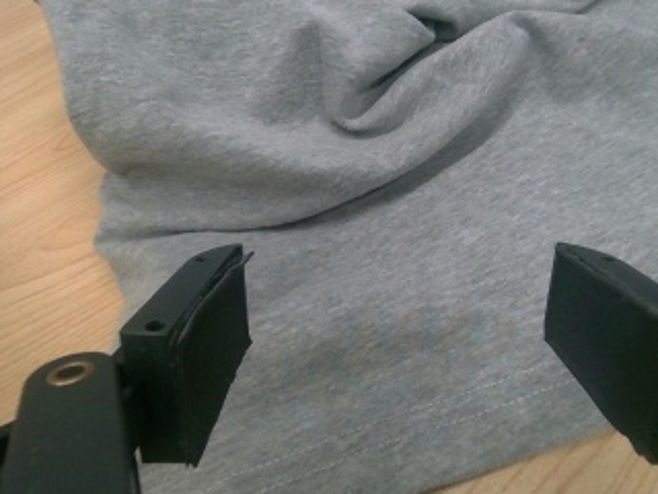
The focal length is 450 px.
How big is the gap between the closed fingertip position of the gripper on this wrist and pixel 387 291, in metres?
0.04

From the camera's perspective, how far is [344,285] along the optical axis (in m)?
0.15

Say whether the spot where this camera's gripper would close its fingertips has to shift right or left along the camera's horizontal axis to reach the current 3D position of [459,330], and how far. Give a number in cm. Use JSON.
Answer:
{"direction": "right", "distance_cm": 2.5}

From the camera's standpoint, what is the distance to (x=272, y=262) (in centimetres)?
15.9

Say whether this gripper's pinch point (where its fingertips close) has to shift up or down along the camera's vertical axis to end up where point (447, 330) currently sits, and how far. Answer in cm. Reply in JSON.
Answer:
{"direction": "down", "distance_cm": 1.8}

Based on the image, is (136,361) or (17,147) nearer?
(136,361)

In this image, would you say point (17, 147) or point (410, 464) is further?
point (17, 147)

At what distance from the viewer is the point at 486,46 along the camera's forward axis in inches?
6.54

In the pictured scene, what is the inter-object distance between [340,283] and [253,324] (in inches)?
1.24

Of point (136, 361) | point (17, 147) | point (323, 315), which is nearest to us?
point (136, 361)

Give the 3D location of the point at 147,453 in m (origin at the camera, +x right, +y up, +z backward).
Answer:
(-0.029, -0.033, -0.073)

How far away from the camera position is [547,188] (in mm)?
159

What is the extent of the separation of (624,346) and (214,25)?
165 mm

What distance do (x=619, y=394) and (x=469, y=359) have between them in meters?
0.06

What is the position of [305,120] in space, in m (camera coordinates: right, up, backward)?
(-0.009, 0.047, -0.167)

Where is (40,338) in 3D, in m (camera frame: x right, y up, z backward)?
(-0.099, -0.031, -0.157)

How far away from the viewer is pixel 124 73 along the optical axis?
143mm

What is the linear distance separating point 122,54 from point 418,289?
121 millimetres

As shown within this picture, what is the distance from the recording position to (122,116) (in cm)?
14.1

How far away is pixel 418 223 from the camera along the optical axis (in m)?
0.16

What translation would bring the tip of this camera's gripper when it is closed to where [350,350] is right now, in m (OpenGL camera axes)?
(-0.008, -0.025, -0.025)

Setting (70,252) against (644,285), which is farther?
(70,252)

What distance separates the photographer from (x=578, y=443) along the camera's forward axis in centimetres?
11.5

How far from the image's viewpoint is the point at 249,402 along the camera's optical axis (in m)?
0.14

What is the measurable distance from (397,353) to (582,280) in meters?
0.06

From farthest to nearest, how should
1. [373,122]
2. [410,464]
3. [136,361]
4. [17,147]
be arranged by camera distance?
[17,147]
[373,122]
[410,464]
[136,361]
